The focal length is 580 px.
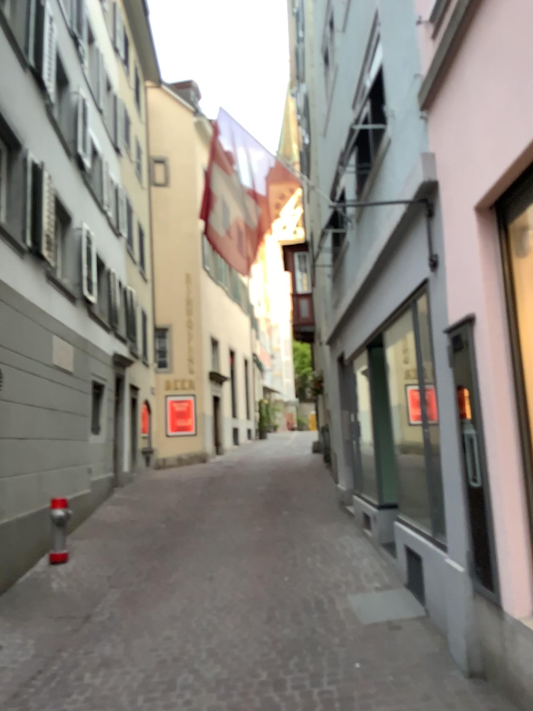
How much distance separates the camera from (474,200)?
304 cm

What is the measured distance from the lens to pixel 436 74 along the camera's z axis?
3.78 m

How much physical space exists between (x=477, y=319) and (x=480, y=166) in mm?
797

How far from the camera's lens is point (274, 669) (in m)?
3.74

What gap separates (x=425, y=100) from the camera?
403 centimetres

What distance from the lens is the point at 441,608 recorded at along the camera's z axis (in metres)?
3.87

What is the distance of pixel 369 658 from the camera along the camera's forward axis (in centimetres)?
374

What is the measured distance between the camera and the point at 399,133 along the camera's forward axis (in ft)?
14.8

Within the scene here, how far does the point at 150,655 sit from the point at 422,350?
2959 mm

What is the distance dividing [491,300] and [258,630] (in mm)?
3013

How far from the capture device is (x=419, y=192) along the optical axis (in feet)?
13.6

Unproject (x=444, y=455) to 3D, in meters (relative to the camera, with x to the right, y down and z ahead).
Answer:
(1.14, 0.66, 3.76)

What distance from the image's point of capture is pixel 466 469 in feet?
11.1

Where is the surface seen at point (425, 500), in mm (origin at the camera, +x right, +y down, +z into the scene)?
(1213, 1130, 4496)

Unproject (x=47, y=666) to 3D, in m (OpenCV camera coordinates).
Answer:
(-1.58, 2.24, 4.17)
